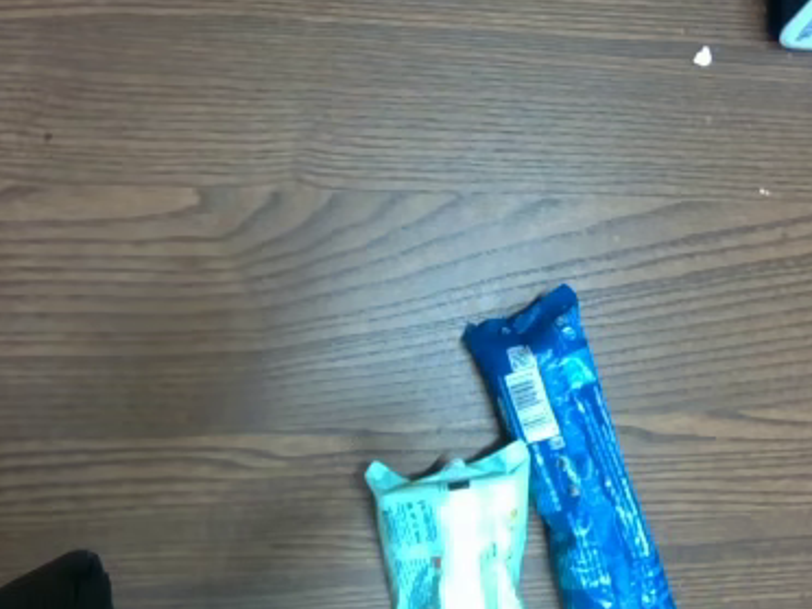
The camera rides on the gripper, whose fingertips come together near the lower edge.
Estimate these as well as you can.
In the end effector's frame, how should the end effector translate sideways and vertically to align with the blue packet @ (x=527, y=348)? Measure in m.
right: 0.026, down: 0.085
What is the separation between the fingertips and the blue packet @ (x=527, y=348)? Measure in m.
0.260
